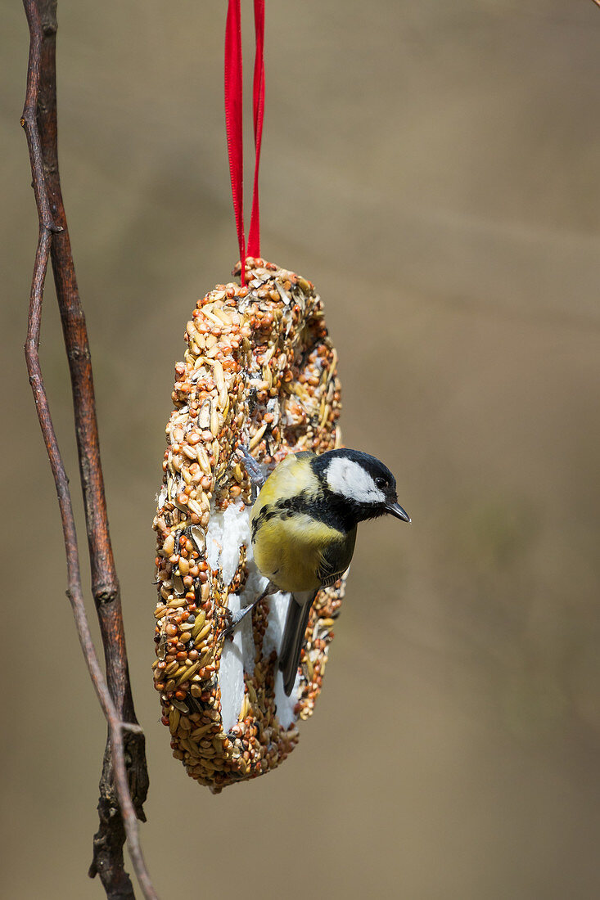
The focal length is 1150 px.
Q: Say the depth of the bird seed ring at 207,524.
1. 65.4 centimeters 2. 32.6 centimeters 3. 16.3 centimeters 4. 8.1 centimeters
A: 2
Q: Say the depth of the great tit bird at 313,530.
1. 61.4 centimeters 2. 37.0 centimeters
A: 2
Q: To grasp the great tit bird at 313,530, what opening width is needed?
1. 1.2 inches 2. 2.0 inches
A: 2
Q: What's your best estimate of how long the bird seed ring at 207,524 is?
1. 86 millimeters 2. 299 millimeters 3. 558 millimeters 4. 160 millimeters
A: 4
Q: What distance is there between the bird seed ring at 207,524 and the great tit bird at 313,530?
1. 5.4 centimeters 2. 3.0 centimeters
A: 1
